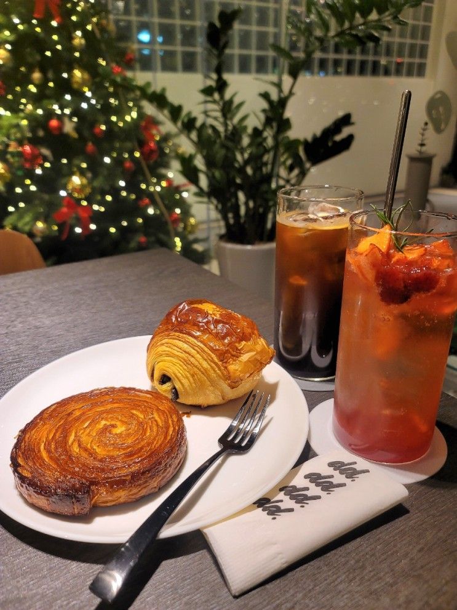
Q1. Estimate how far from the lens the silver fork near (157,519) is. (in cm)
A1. The silver fork near (157,519) sits about 37cm away.

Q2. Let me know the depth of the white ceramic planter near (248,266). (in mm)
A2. Roughly 1495mm.

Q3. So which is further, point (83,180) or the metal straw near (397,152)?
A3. Point (83,180), I'd say.

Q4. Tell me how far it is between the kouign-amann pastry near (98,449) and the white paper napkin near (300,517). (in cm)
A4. Roughly 13cm in a straight line.

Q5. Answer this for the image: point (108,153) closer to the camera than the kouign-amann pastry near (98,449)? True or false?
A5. False.

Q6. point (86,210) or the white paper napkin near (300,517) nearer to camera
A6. The white paper napkin near (300,517), by the look of it.

